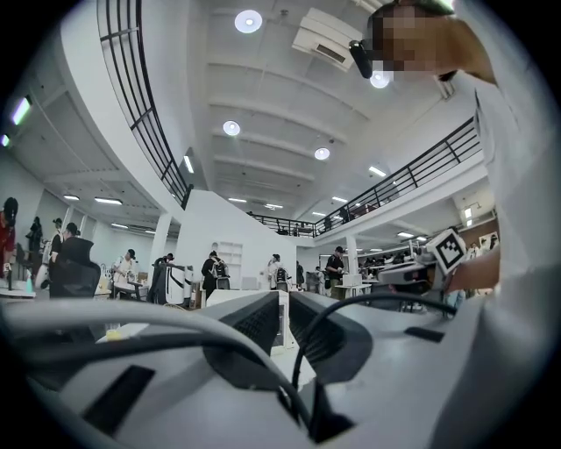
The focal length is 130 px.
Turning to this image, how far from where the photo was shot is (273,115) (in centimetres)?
397.3

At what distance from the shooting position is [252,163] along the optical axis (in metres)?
6.280

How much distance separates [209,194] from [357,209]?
5.689m

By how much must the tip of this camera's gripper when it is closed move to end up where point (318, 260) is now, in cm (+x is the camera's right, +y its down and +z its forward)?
(220.5, 219.0, 755.2)

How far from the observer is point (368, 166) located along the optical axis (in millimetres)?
5154

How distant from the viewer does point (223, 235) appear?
3.987 metres

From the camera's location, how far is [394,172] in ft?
10.601

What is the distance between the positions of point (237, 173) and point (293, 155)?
3.176 metres

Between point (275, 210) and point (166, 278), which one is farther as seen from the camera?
point (275, 210)

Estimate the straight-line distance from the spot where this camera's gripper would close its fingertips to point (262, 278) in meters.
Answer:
4.258

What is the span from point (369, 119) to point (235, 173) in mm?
6831

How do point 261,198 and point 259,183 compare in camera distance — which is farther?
point 261,198

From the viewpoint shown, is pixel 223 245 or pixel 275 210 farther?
pixel 275 210

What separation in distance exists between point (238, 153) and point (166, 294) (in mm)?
6191

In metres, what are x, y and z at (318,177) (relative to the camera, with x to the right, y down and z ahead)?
(2.108, -2.663, 7.222)

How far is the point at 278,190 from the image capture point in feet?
27.605

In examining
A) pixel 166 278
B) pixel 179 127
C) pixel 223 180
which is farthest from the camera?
pixel 223 180

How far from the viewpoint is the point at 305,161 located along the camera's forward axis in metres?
6.338

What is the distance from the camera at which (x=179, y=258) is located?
3334mm

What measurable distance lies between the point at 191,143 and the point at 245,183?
4274 mm

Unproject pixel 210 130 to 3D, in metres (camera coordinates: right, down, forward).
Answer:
(-2.983, -3.935, 4.469)

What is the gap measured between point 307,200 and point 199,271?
704.9 cm

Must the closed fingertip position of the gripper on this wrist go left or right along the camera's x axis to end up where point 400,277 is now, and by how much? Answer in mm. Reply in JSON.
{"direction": "right", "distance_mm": 236}

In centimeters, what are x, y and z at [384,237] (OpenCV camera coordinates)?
(496.6, 65.2, 546.3)

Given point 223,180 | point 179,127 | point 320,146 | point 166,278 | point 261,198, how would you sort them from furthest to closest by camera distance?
point 261,198
point 223,180
point 320,146
point 179,127
point 166,278

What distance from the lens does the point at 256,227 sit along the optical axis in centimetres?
451.4

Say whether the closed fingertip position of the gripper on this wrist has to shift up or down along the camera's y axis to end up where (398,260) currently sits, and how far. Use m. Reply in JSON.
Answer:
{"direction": "down", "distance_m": 0.943}
